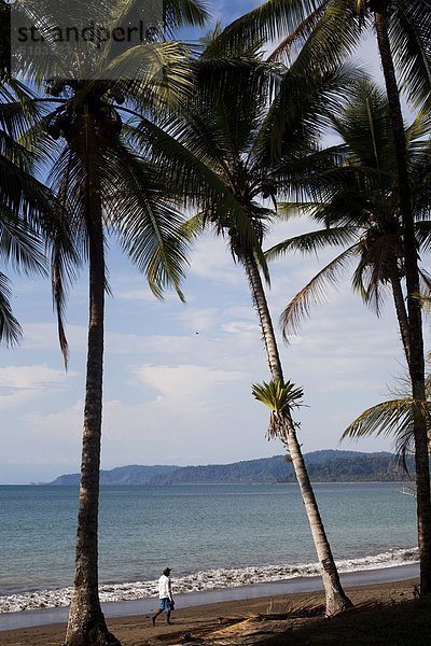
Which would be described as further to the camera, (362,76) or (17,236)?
(362,76)

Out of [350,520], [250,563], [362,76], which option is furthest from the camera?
[350,520]

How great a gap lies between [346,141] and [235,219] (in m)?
6.69

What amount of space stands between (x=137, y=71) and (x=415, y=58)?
5749 mm

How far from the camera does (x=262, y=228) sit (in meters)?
14.8

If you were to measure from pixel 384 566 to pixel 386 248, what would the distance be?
702 inches

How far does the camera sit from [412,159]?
17.0 m

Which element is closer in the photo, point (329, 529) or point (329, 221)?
point (329, 221)

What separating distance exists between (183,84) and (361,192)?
6.29m

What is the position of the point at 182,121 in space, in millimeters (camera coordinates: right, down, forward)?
(-583, -3585, 12953)

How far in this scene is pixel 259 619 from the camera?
43.8ft

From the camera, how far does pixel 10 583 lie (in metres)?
27.6

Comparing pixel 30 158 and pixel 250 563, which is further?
pixel 250 563

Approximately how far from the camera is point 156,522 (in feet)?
219

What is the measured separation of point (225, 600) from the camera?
69.1 feet

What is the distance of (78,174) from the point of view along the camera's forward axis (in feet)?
38.4

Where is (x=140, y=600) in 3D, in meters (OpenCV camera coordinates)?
(-2.20, 8.15, 21.44)

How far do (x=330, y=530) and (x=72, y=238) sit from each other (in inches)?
1707

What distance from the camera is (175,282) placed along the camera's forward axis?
39.7 ft

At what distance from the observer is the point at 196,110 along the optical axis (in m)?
13.3

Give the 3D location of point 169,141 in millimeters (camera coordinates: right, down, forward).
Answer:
(-718, -2847, 11445)

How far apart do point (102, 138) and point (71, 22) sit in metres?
2.02

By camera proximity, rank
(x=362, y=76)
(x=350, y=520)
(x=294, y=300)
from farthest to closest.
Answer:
1. (x=350, y=520)
2. (x=294, y=300)
3. (x=362, y=76)
